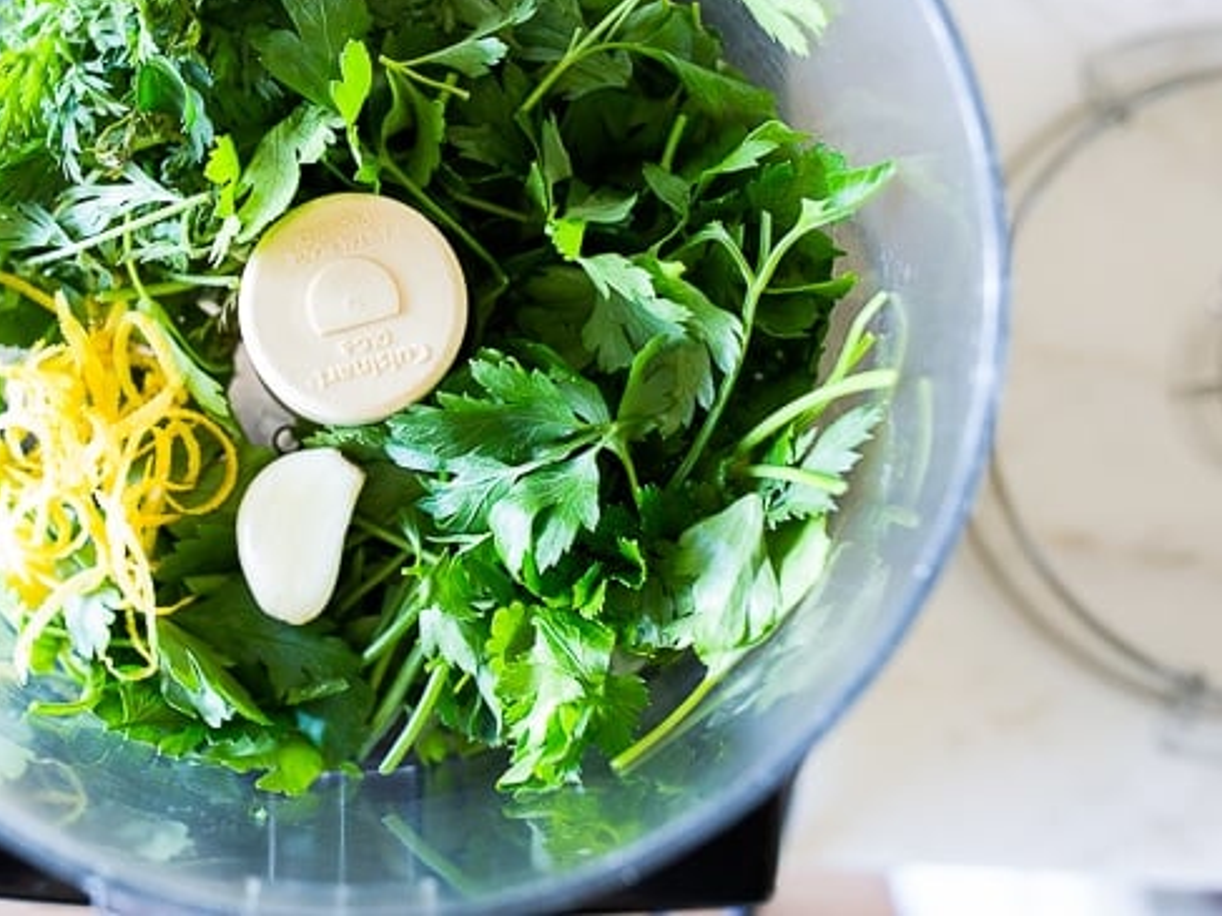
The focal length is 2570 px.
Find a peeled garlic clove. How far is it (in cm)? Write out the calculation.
Pixel: (297, 530)
Edges: (277, 618), (317, 447)
Apparent size = sqrt((317 - 277)^2 + (618 - 447)^2) = 176 px
Physical size: about 3.5 cm
Distance from the camera = focal length * physical size / apparent size = 2570 * 3.5 / 176 = 51.1 cm
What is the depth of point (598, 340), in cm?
50.3
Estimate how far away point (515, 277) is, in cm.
53.2
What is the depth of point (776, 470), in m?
0.489
